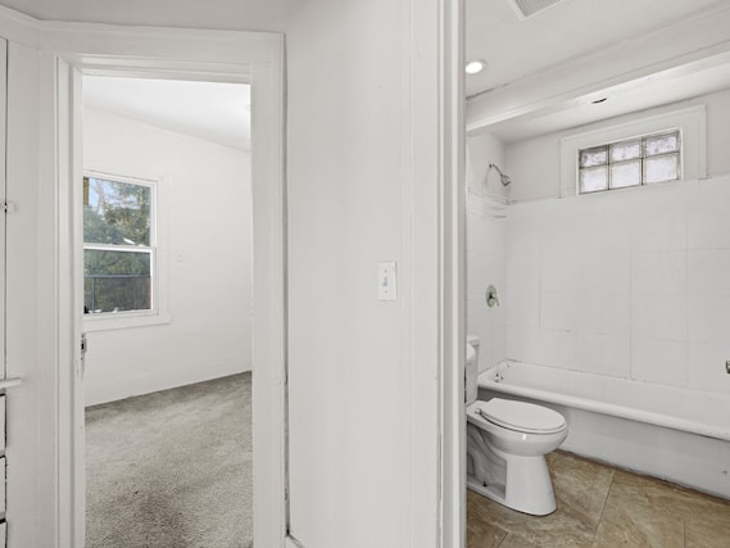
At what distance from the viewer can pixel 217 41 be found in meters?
1.51

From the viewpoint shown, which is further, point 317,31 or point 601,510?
point 601,510

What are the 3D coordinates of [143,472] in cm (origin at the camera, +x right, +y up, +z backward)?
(-130, -117, -226)

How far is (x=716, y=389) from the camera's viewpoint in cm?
251

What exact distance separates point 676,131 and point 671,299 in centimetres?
122

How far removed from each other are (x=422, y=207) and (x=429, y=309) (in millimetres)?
273

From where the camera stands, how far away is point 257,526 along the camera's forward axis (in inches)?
61.5

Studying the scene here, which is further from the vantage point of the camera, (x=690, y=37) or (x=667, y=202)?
(x=667, y=202)

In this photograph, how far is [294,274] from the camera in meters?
1.50

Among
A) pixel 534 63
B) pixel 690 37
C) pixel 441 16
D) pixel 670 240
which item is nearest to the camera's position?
pixel 441 16

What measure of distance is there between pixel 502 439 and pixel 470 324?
3.43 ft

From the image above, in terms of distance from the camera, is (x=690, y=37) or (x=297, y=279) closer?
(x=297, y=279)

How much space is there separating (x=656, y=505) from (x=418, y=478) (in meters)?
1.85

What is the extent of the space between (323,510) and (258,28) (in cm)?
186

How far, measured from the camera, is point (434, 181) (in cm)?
99

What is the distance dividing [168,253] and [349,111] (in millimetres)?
3328

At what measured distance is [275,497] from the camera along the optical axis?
153 cm

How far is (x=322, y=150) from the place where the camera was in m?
1.37

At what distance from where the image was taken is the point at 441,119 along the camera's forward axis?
0.99 meters

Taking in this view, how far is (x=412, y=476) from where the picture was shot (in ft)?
3.40

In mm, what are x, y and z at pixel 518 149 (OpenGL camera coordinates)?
(1408, 1135, -3451)

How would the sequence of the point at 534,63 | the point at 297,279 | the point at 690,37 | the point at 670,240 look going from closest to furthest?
the point at 297,279 < the point at 690,37 < the point at 534,63 < the point at 670,240

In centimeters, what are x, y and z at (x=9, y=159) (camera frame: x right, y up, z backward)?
(-129, 42, -141)
